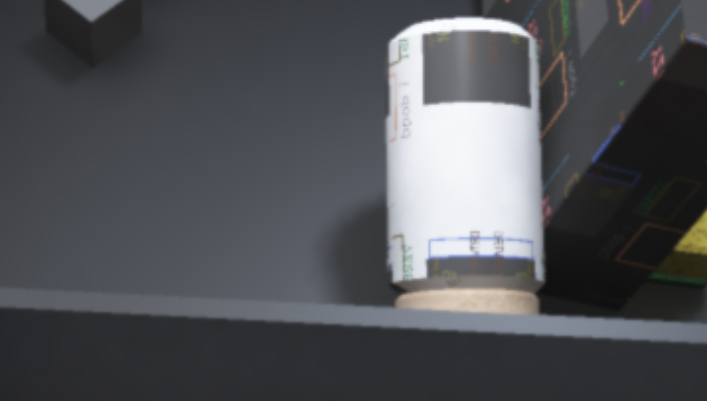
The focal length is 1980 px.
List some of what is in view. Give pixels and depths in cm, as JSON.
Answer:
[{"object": "block", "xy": [93, 8], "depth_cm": 92.6}]

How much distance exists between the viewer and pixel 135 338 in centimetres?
67.7

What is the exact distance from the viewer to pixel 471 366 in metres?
0.690

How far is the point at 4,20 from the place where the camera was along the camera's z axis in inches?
37.86

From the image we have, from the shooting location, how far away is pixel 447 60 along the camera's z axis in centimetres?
82.1

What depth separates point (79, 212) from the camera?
0.895 m

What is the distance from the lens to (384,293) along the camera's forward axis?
88.2 centimetres

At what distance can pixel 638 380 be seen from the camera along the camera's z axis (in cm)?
69.6

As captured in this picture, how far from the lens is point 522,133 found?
0.825 meters
